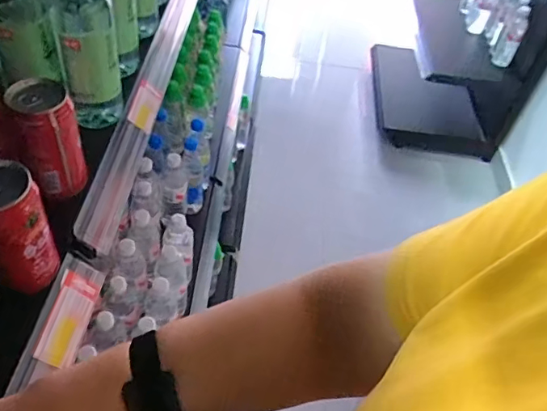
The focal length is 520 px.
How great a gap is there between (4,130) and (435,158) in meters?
1.840

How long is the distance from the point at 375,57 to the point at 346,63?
127 millimetres

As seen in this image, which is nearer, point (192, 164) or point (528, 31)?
point (192, 164)

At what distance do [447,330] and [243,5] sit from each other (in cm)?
198.9

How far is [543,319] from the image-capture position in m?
0.223

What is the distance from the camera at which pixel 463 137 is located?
202.8cm

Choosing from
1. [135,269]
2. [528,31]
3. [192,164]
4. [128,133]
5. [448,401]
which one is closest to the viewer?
[448,401]

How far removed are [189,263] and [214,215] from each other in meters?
0.531

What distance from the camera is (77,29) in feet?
1.764

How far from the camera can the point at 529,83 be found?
1.868 m

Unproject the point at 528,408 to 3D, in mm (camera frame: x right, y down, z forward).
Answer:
(98, 78, 204)

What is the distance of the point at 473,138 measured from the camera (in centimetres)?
201.4

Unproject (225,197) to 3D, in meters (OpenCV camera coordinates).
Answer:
(-0.151, -0.024, 1.590)

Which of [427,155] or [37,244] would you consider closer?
[37,244]

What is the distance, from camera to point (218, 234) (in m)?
1.620

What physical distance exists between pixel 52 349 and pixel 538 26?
1.751m

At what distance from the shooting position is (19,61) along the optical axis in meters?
0.578

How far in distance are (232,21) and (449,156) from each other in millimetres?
1016

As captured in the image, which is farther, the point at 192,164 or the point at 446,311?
the point at 192,164

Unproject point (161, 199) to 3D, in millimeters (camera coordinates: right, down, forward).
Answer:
(-256, -14, 1161)

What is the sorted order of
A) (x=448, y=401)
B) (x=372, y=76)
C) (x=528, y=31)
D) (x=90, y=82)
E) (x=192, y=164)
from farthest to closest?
(x=372, y=76) → (x=528, y=31) → (x=192, y=164) → (x=90, y=82) → (x=448, y=401)

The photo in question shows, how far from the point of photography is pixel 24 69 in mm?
585

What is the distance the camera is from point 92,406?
13.73 inches
